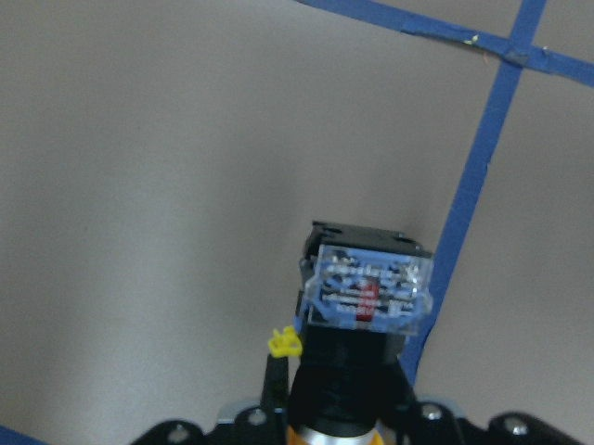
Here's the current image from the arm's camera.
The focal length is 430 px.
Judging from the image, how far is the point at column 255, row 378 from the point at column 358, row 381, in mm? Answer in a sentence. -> The straight-line distance between the point at column 255, row 378 and the point at column 358, row 381 is 81 mm.
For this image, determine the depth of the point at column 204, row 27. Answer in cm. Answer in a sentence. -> From the lens, the point at column 204, row 27 is about 20.1 cm away.
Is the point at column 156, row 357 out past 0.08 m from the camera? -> Yes
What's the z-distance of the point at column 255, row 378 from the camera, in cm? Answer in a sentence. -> In camera coordinates, the point at column 255, row 378 has a depth of 19.7 cm.
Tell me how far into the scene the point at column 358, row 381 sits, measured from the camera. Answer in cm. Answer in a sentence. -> The point at column 358, row 381 appears at a camera distance of 13.0 cm.
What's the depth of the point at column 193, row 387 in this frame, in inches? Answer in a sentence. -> The estimated depth of the point at column 193, row 387 from the camera is 7.8 in.
